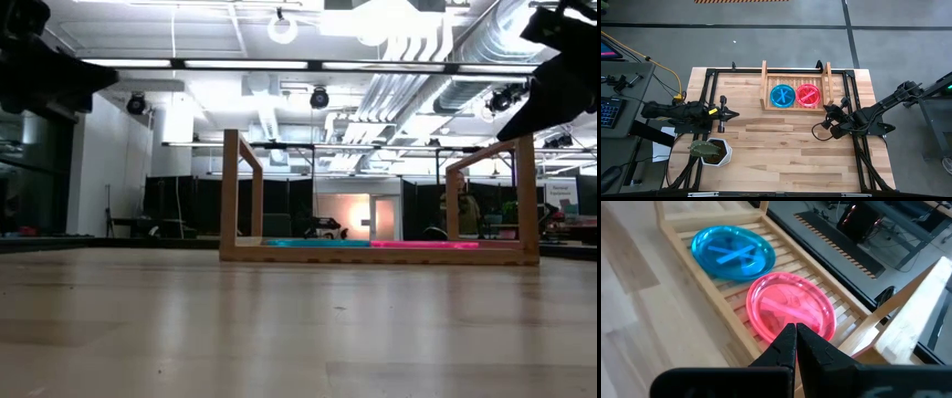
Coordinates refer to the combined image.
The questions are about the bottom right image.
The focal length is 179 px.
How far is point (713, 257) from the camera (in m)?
0.332
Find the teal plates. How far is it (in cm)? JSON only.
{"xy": [733, 251], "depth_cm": 36.2}
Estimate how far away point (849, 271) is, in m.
2.166
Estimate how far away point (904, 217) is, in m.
2.505
